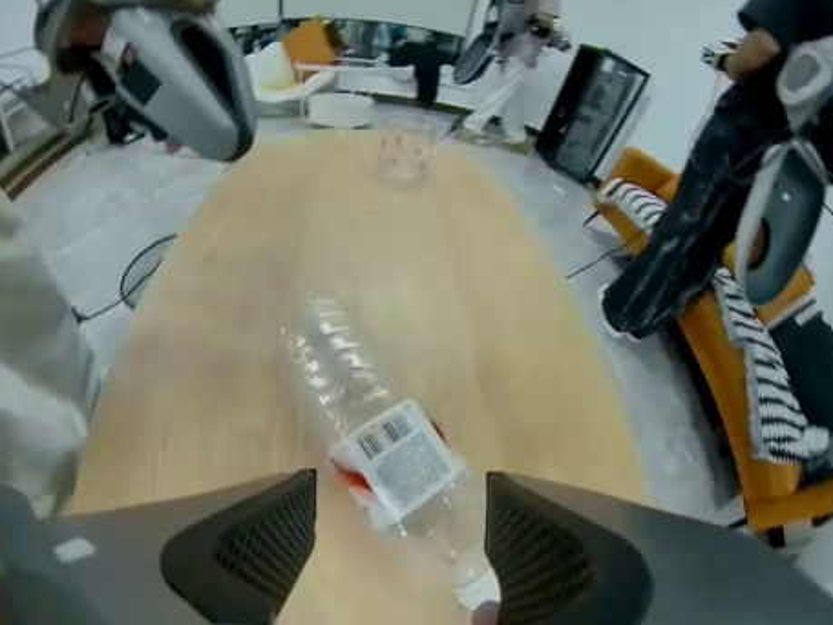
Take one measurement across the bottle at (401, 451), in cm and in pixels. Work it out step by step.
Real span ~ 5.7 cm
Edge pixels: (351, 490), (435, 426)
Span in pixels = sqrt((435 - 351)**2 + (490 - 426)**2) = 106 px
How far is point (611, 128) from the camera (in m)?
1.490
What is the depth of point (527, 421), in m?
0.221
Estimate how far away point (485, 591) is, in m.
0.147
